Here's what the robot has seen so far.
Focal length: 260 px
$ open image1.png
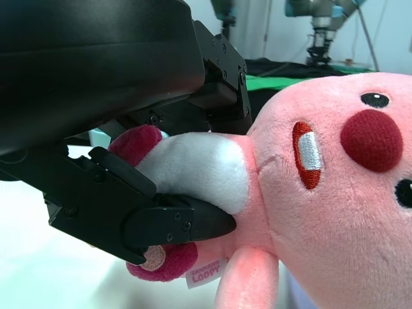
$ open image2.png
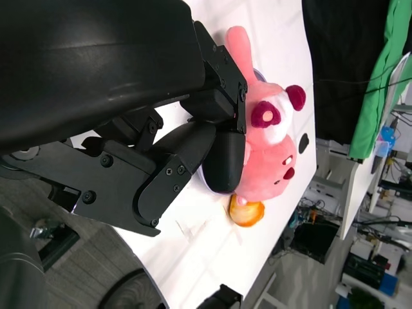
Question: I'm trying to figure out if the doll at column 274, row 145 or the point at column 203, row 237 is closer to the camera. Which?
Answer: The doll at column 274, row 145.

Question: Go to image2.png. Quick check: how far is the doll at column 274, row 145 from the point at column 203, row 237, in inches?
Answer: 8.4 inches.

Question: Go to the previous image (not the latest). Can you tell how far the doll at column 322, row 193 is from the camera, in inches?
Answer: 3.4 inches.

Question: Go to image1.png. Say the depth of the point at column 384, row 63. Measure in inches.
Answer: 65.2 inches.

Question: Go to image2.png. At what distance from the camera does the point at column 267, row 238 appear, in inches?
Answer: 27.4 inches.

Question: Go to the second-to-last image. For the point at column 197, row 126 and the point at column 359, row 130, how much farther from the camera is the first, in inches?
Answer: 29.6 inches.

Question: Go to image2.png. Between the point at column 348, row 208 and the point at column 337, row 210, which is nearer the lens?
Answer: The point at column 348, row 208.

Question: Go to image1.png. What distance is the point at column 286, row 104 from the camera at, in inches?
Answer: 3.9 inches.

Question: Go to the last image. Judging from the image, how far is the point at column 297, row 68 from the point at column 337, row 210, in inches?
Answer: 86.4 inches.

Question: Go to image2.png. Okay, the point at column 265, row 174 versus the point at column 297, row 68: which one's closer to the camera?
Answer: The point at column 265, row 174.

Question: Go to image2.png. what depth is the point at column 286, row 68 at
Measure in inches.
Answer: 20.6 inches.

